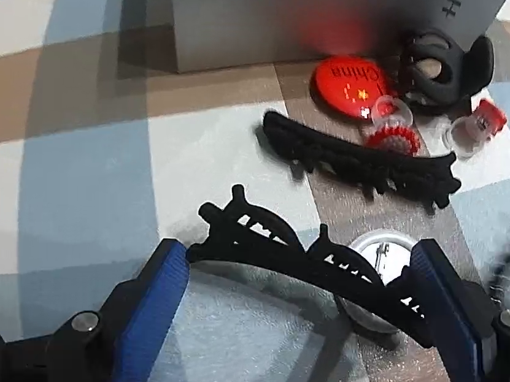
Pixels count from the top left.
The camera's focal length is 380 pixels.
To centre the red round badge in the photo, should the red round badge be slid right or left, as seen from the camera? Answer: left
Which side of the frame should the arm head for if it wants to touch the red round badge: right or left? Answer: right
